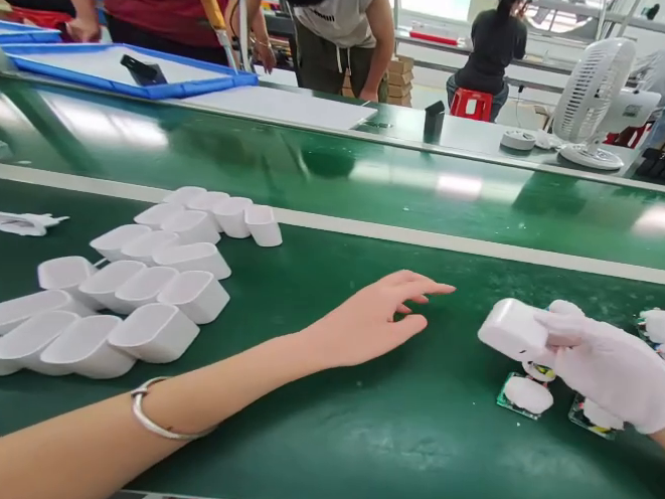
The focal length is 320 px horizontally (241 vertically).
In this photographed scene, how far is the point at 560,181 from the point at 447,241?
593mm

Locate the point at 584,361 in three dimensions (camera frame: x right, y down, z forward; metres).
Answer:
(0.177, 0.105, 0.174)

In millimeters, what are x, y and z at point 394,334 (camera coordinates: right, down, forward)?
(43, 84, 231)

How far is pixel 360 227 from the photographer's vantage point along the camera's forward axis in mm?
431

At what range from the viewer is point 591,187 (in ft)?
2.339

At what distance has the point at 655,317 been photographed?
0.775 feet

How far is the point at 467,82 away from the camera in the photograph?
2540 millimetres

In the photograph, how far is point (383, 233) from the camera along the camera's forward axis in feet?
1.393

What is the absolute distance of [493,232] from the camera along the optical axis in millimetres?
450

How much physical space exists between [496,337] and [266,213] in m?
0.321

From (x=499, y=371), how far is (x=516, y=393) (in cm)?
3.5

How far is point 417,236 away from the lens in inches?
16.38

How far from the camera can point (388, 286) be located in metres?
0.261

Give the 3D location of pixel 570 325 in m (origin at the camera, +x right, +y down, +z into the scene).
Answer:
(0.159, 0.067, 0.174)

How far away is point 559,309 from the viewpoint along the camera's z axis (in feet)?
0.925
